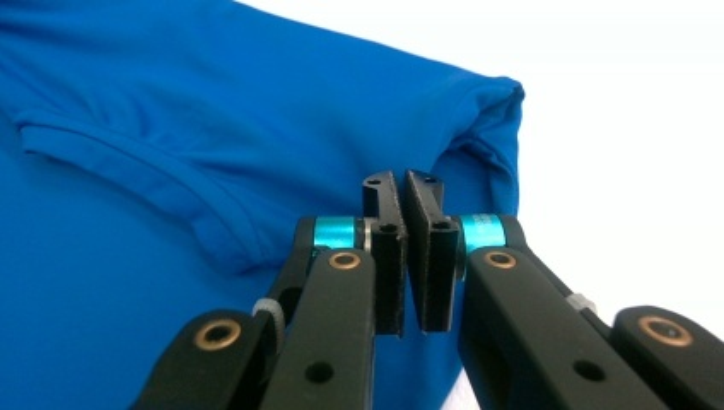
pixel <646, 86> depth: 19.0 cm.
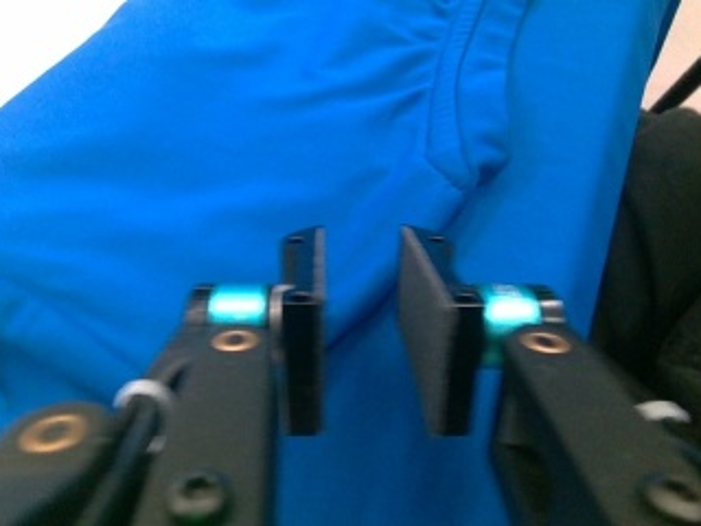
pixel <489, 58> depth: 17.7 cm.
